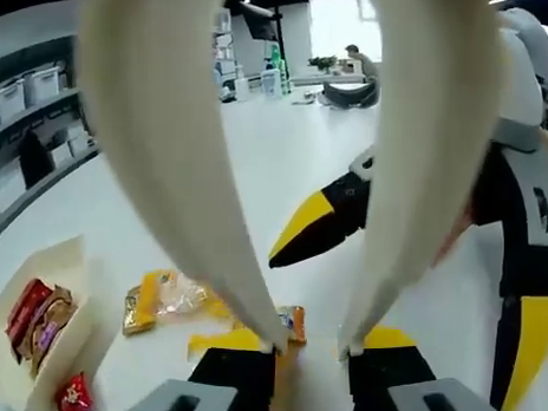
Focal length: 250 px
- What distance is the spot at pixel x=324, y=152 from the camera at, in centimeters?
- About 36.8 cm from the camera.
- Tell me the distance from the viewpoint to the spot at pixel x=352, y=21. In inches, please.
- 127.5 in from the camera.
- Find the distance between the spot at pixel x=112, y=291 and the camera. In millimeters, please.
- I'd estimate 178 mm.
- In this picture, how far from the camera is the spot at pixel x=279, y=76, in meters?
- It's roughly 0.985 m from the lens.
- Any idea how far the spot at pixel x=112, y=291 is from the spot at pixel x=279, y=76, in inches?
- Straight line: 40.8 in.
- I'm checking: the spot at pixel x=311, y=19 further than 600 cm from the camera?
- no
